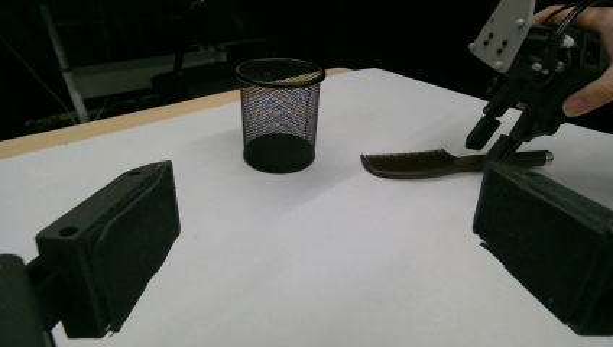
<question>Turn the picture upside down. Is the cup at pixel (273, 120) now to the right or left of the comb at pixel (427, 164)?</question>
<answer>Right</answer>
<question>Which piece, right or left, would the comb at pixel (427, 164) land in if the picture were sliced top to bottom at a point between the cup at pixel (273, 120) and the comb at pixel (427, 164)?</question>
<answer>Right</answer>
